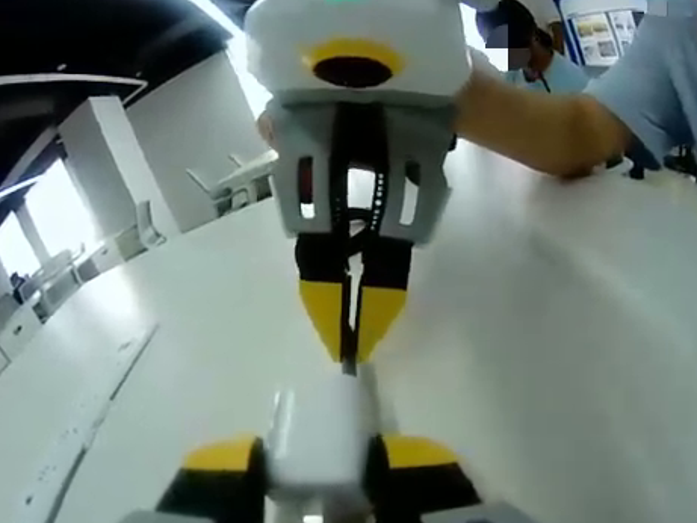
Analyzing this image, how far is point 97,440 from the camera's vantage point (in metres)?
0.151

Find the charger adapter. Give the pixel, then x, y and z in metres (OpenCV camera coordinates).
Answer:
(328,443), at (-0.005, 0.057, 0.089)

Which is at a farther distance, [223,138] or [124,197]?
[223,138]

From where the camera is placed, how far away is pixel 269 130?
0.131 metres

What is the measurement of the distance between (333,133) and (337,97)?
0.63 inches

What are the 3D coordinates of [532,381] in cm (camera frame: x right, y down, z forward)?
(8.5, 5.1, 12.0)

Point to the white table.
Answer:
(607, 383)

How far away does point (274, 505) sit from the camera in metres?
0.102

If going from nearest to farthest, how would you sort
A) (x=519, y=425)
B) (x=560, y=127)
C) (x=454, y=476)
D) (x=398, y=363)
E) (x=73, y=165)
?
(x=454, y=476), (x=519, y=425), (x=398, y=363), (x=560, y=127), (x=73, y=165)

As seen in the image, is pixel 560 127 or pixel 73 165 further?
pixel 73 165

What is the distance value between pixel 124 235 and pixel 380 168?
134.16 inches

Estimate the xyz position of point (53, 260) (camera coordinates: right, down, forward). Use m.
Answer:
(-2.161, -0.070, 1.610)

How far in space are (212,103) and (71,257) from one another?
307.7 centimetres

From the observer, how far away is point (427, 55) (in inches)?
3.05

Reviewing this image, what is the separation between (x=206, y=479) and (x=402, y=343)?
128 millimetres

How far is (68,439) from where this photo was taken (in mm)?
150

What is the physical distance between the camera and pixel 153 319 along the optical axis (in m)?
0.306

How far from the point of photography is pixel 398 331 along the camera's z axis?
0.594 feet

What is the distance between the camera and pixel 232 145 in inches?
162.88
